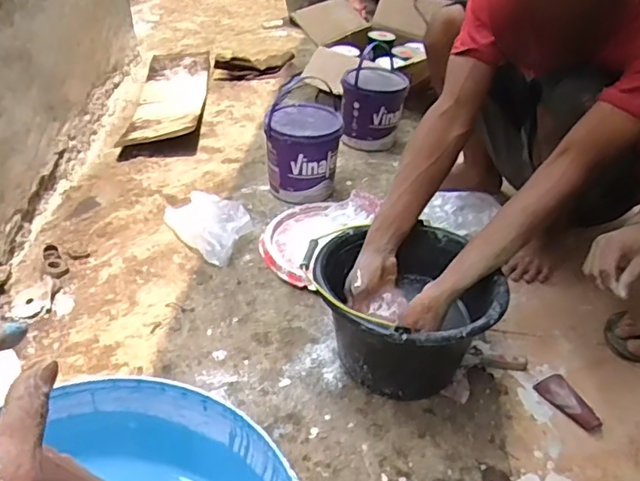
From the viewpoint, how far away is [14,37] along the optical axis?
1.152 m

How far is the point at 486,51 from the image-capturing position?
37.33 inches

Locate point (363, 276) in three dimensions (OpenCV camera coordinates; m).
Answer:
(0.072, 0.060, 0.912)

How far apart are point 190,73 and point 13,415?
1.839m

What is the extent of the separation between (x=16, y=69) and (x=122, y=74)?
2.498ft

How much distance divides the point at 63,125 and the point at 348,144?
29.51 inches

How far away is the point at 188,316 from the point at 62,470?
2.377 feet

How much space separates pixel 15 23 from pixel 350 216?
811 millimetres

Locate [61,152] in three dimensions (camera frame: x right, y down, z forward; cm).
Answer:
(-63.1, -21.3, 136.0)

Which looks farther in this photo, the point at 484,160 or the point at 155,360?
the point at 484,160

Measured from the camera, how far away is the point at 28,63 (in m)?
1.198

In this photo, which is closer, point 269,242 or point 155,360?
point 155,360

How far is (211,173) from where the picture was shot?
4.717 ft

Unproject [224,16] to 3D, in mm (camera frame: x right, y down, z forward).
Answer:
(-448, -1058, 2630)

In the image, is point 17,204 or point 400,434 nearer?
point 400,434

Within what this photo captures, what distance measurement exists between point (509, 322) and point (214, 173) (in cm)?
80.3

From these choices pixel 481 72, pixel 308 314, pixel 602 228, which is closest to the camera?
pixel 481 72

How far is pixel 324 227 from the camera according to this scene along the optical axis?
1.236 metres

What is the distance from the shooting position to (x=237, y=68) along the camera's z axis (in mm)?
1949

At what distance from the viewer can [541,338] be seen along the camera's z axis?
3.431 ft

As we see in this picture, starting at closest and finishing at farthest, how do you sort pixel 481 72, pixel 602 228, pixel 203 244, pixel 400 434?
1. pixel 400 434
2. pixel 481 72
3. pixel 203 244
4. pixel 602 228

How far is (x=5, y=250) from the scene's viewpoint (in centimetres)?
108.2

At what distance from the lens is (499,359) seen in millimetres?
972
